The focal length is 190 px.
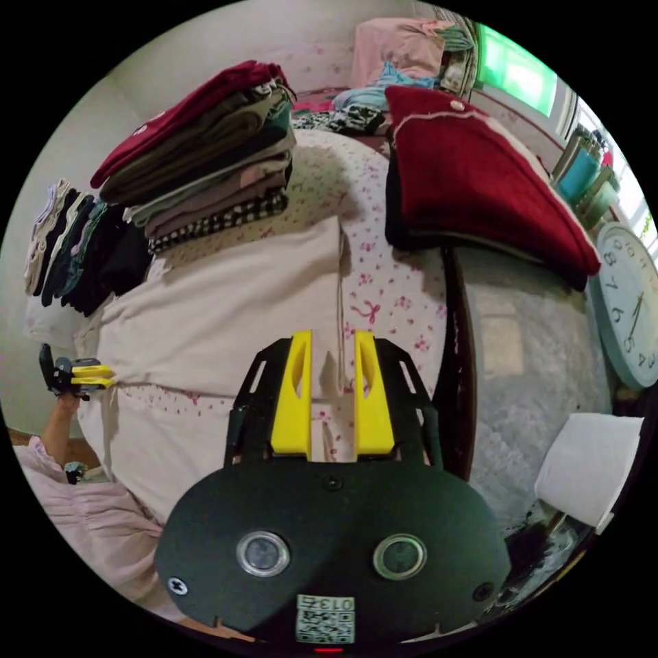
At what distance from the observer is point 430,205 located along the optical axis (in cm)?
18.8

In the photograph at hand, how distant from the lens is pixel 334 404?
0.285m

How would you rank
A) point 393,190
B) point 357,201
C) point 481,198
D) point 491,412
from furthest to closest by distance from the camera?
1. point 357,201
2. point 393,190
3. point 491,412
4. point 481,198

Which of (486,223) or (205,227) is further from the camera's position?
(205,227)

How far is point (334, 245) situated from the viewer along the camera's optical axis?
1.145 feet

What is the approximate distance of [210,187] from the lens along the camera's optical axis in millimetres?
313

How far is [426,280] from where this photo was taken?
1.002ft

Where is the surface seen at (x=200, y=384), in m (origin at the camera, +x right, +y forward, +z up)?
(-0.260, 0.326, -0.094)

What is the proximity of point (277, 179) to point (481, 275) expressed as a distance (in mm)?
449

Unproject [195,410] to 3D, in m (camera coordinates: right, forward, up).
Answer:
(-0.274, 0.316, -0.148)

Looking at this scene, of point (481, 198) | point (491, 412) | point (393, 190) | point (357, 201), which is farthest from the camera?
point (357, 201)

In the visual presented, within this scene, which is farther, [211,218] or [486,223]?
[211,218]

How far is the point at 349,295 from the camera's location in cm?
32.0

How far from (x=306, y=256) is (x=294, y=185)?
26.0cm

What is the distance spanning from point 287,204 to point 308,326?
1.057 feet

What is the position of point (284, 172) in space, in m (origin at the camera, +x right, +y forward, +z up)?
(-0.106, 0.335, 0.368)

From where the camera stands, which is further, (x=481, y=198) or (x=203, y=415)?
(x=203, y=415)

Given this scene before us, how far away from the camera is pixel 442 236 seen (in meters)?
0.261

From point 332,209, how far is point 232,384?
1.357 ft

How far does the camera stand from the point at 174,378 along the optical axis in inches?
13.35

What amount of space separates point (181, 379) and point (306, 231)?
0.413m

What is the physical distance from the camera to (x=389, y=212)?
0.290 metres

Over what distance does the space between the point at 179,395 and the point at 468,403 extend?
536 millimetres
